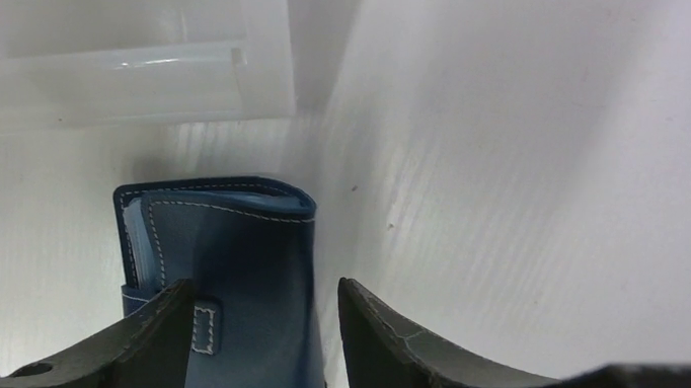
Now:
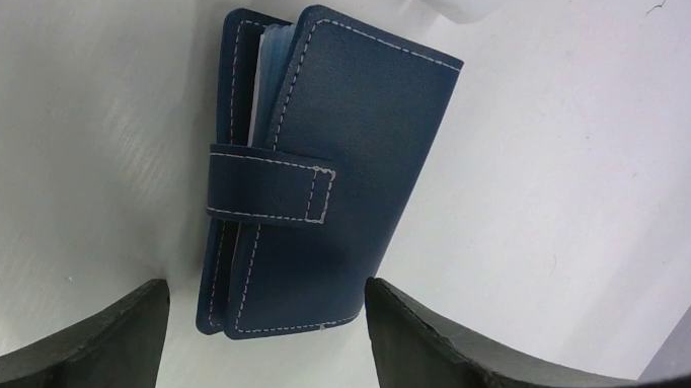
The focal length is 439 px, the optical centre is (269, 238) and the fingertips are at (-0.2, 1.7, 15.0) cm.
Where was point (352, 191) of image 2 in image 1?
[234, 325]
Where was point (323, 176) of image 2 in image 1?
[203, 314]
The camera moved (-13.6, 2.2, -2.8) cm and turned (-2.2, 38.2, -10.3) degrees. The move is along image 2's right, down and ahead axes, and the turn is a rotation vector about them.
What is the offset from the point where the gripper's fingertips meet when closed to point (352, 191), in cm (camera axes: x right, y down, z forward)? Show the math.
In image 1: (234, 325)
Lens distortion: small
Without the rotation = (234, 325) rotated by (2.2, -38.2, 10.3) degrees = (-156, 292)
Parallax in x = -156 − 352 = -508 px
Pixels from centre = -156 − 269 = -425 px
Depth = (focal length × move right − pixels from centre × move ahead) / parallax = (439 × (-13.6) − (-425) × (-2.8)) / (-508) = (-5970.4 − 1190) / (-508) = -7160.4 / (-508) = 14.1 cm
Right of the camera = (x − centre x) × depth / focal length = (352 − 269) × 14.1 / 439 = 2.7 cm
Down from the camera = (y − centre y) × depth / focal length = (191 − 238) × 14.1 / 439 = -1.5 cm
Offset = (right, down, depth) − fingertips = (2.7, -1.5, 14.1) − (-0.2, 1.7, 15.0) = (2.9, -3.2, -0.9) cm
Between the fingers? no
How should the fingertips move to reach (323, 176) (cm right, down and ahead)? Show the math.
In image 1: (203, 314)
Lens distortion: small
Without the rotation = (203, 314) rotated by (2.2, -38.2, 10.3) degrees = (-214, 273)
Parallax in x = -214 − 323 = -537 px
Pixels from centre = -214 − 269 = -483 px
Depth = (focal length × move right − pixels from centre × move ahead) / parallax = (439 × (-13.6) − (-483) × (-2.8)) / (-537) = (-5970.4 − 1352.4) / (-537) = -7322.8 / (-537) = 13.6 cm
Right of the camera = (x − centre x) × depth / focal length = (323 − 269) × 13.6 / 439 = 1.7 cm
Down from the camera = (y − centre y) × depth / focal length = (176 − 238) × 13.6 / 439 = -1.9 cm
Offset = (right, down, depth) − fingertips = (1.7, -1.9, 13.6) − (-0.2, 1.7, 15.0) = (1.9, -3.6, -1.4) cm
Between the fingers? no
